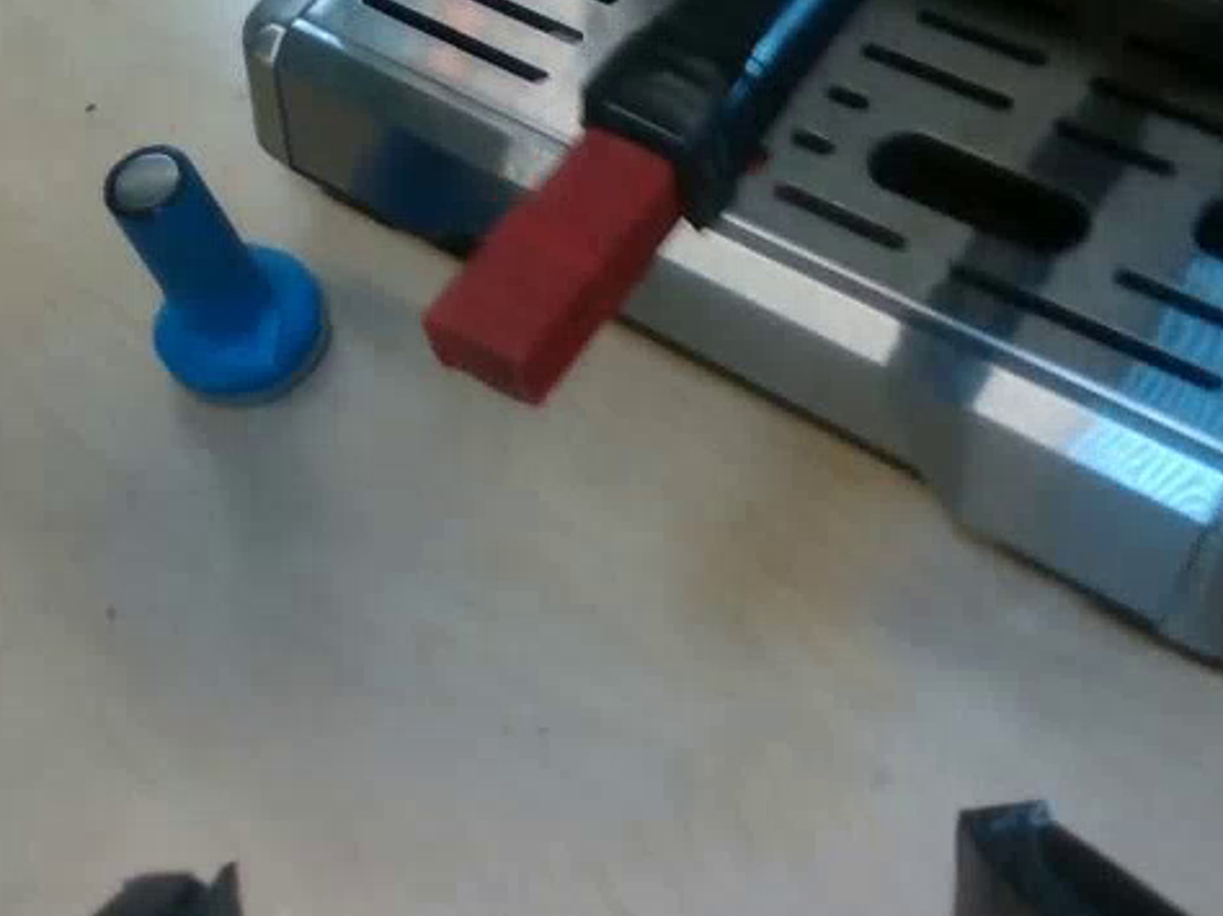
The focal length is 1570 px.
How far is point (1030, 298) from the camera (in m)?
0.359
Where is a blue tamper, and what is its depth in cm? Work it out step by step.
Position in the image: (243, 313)
Opposite edges: (106, 197), (300, 379)
Apparent span = √((300 - 106)² + (379 - 197)²) = 266 px
True span ≈ 7.3 cm
Distance from the camera = focal length × true span / apparent span = 1570 × 7.3 / 266 = 43.1 cm
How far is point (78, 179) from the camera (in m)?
0.509
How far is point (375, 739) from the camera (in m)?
0.405
